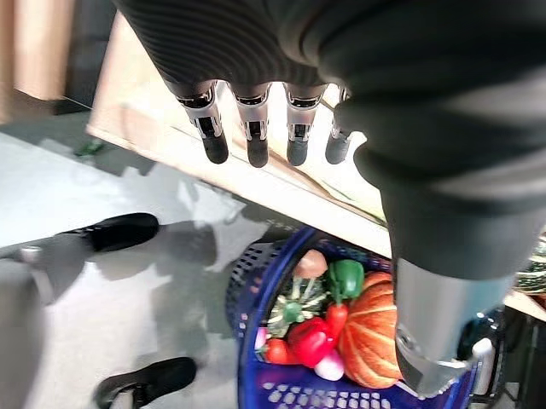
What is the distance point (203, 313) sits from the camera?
666 mm

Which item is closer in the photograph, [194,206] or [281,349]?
[281,349]

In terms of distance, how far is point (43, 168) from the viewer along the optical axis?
0.545 metres

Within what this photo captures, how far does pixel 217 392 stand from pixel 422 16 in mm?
823

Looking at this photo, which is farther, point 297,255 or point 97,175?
point 97,175

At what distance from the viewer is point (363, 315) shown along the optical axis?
51.3cm

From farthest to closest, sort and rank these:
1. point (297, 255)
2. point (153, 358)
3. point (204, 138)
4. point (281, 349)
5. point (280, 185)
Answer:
point (153, 358) → point (281, 349) → point (297, 255) → point (280, 185) → point (204, 138)

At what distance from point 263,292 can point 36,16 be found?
12.38 inches

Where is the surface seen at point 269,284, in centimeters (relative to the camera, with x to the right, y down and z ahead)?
(-1.2, 7.9, 33.3)

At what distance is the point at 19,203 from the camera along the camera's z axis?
0.531 meters

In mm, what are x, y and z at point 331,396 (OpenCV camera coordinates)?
(92, 306, 466)

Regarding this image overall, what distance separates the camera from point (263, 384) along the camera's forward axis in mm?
423

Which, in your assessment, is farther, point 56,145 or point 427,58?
point 56,145

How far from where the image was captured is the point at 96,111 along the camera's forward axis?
0.621 feet

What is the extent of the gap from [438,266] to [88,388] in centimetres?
77.8

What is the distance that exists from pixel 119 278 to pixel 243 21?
66.7 cm

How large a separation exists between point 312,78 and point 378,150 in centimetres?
3.9

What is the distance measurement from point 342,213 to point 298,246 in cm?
9.9

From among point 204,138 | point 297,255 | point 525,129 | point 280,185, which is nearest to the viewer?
point 525,129

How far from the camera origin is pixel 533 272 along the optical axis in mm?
345

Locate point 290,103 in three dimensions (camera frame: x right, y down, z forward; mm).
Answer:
(6, -62, 139)

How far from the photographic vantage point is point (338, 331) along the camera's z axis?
53.3 cm

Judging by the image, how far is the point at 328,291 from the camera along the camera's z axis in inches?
21.45
